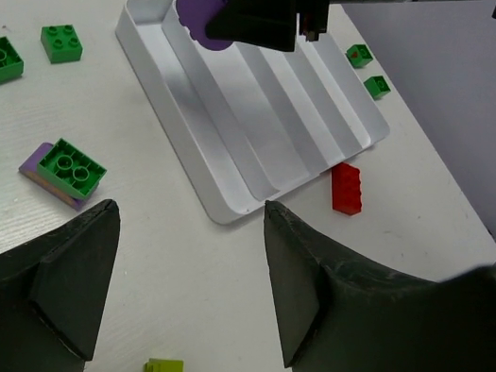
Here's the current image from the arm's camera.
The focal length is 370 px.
Toward the white tray at <258, 120>: does the purple brick at <28, 167> go closer to the camera or farther from the camera?
Answer:
farther
Would a person carrying the green lego at <60, 41> over to the white tray at <258, 120> have to move it toward the right or the left side of the photo?
Answer:
right
Where the purple brick at <28, 167> is the reference, is the white tray at <258, 120> right or left of it in the photo?
Answer:
right
Quick check: is the green lego at <60, 41> too wide for fingers that open to 0.017 meters?
Answer:
Yep
